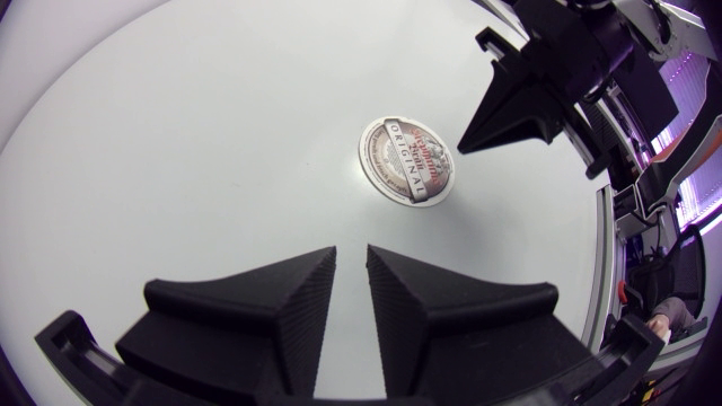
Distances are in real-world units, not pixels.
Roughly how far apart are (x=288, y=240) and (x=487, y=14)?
2.895ft

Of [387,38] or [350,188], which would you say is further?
[387,38]

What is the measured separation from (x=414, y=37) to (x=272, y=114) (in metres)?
0.28

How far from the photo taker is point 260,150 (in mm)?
206

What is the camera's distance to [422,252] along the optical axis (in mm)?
199

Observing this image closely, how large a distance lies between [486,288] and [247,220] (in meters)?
0.17

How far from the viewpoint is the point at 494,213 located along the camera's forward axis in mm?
236

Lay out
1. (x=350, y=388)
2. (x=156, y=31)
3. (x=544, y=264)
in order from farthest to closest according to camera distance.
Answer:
(x=156, y=31) > (x=544, y=264) > (x=350, y=388)

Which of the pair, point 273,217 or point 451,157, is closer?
point 273,217

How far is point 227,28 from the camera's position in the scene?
0.900 feet

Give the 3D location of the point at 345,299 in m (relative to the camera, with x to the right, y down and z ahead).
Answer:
(-0.002, 0.083, 0.170)

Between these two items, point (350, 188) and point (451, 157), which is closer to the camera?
point (350, 188)

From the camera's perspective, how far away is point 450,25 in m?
0.43

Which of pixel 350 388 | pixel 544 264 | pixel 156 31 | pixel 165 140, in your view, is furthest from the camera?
pixel 156 31

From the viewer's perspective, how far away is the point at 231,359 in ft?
0.12

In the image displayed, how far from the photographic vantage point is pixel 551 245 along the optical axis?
24.0cm

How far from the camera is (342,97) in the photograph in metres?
0.25

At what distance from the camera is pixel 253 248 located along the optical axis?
6.70 inches

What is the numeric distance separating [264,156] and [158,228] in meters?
0.11

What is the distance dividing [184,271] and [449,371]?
0.591 ft

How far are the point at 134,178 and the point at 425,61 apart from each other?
0.38m

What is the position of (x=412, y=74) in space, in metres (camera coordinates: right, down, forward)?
(0.082, -0.140, 0.304)

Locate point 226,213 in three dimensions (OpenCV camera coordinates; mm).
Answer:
(-92, 23, 176)
